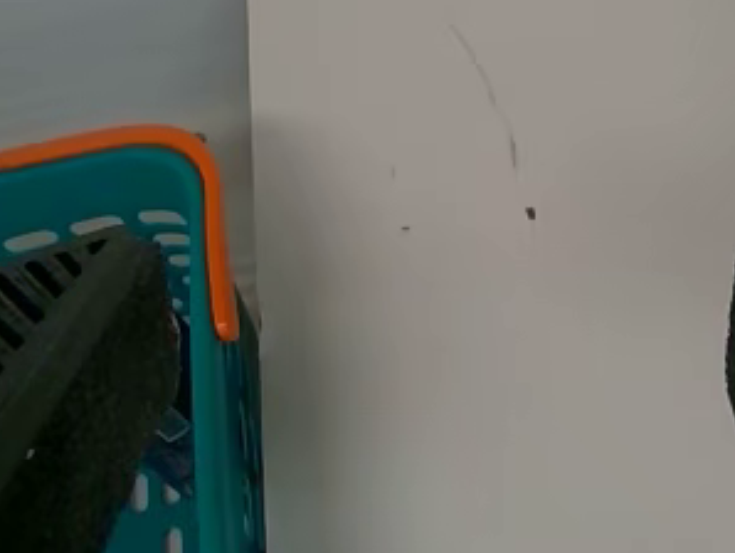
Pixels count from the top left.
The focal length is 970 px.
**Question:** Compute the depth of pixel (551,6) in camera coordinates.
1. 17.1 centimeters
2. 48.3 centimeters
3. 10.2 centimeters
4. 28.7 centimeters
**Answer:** 2. 48.3 centimeters

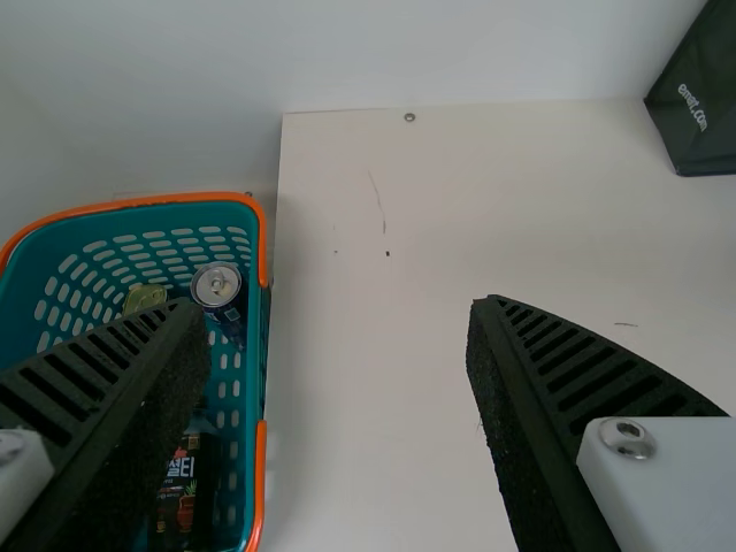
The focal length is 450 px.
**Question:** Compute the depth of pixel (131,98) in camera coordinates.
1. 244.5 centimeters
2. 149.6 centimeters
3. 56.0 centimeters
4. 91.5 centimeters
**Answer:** 3. 56.0 centimeters

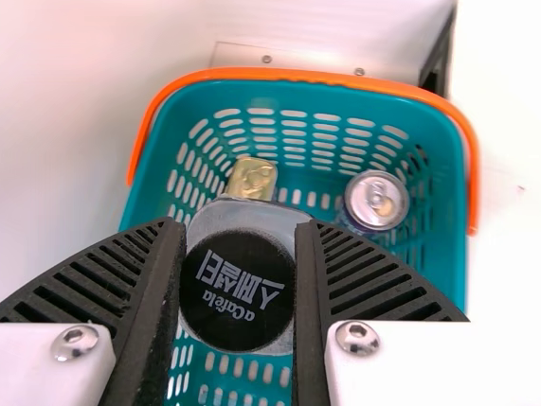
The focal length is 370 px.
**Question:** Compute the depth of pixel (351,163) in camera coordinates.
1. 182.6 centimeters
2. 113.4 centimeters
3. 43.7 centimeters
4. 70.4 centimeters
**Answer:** 3. 43.7 centimeters

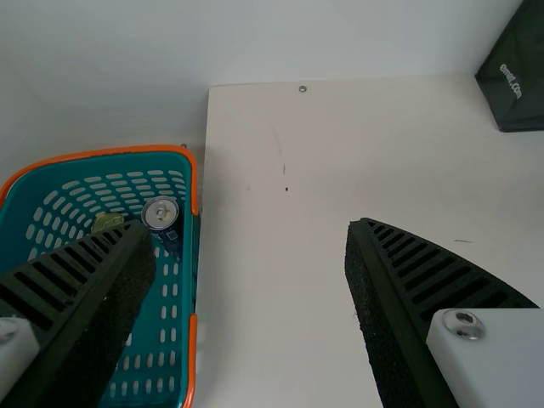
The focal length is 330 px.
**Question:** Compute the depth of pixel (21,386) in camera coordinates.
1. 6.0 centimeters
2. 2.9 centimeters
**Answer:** 1. 6.0 centimeters

